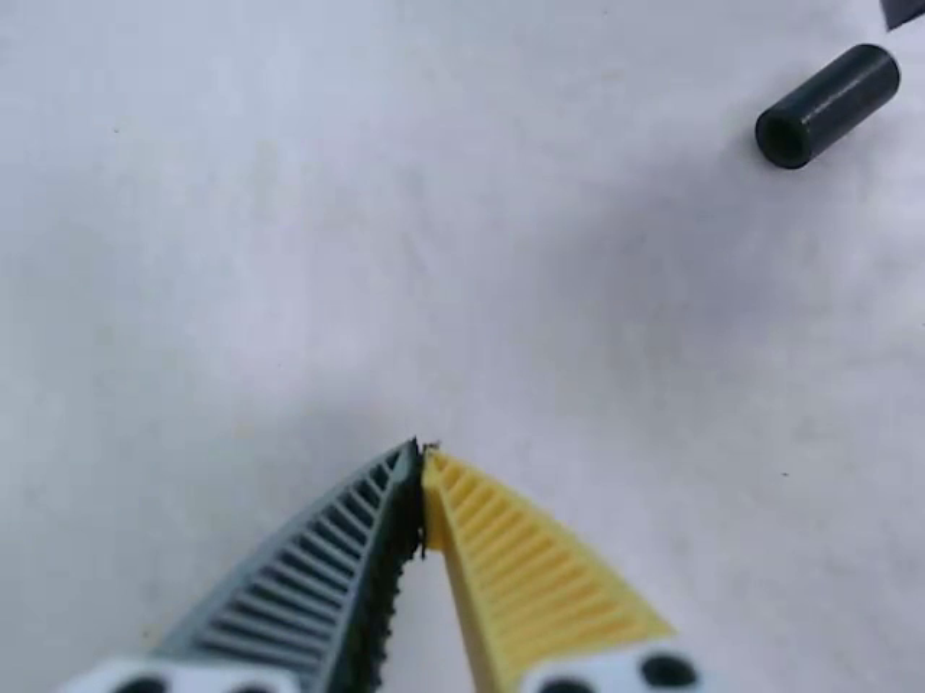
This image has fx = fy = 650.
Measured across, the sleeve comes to 1.7 centimetres.
